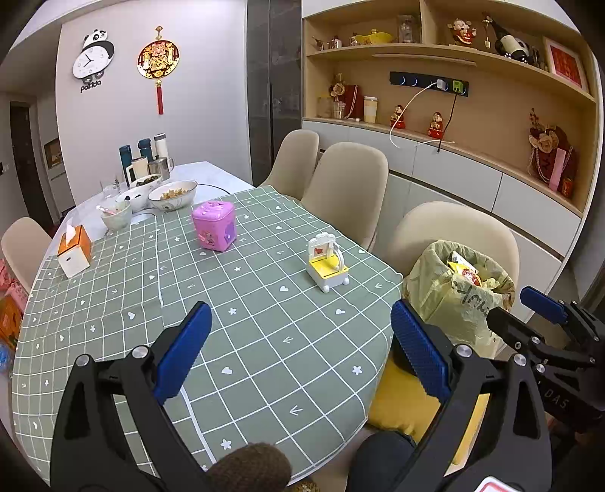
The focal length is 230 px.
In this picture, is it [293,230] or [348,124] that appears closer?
[293,230]

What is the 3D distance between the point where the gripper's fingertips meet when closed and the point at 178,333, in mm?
70

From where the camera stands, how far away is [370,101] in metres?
1.188

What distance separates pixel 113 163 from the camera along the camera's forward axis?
1403 mm

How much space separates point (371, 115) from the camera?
4.075ft

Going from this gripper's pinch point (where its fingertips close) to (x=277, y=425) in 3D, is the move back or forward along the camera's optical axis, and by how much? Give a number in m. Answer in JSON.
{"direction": "forward", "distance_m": 0.081}

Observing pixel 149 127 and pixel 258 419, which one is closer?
pixel 258 419

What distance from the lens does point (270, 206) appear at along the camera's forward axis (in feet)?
2.240

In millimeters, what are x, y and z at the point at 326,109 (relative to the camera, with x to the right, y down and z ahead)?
(175, -882, 1375)

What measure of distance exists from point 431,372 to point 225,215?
452 mm

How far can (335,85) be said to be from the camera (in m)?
1.321

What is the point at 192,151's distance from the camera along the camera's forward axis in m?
1.844

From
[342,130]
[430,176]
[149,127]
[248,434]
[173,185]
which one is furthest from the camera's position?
[149,127]

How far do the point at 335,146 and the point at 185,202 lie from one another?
2.464 ft

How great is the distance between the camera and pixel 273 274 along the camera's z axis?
44.0 centimetres

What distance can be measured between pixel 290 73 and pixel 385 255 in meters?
1.486

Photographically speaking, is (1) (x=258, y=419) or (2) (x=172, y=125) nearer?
(1) (x=258, y=419)

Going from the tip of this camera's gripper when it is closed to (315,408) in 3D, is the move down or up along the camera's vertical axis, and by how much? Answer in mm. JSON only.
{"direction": "down", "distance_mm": 170}

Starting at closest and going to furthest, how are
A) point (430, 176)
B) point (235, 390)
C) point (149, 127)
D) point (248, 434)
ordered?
1. point (248, 434)
2. point (235, 390)
3. point (430, 176)
4. point (149, 127)

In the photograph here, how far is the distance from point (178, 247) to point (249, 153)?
1927 mm

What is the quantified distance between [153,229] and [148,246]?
0.087m

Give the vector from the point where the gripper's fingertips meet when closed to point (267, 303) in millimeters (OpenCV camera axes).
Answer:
(-55, 68, 249)

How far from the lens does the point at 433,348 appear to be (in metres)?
0.072

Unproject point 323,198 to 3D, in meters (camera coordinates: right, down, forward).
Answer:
(0.117, -0.217, 1.141)

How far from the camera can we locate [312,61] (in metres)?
1.190

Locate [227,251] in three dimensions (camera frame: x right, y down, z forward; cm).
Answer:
(-16.0, 2.1, 49.5)

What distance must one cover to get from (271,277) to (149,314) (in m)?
0.242
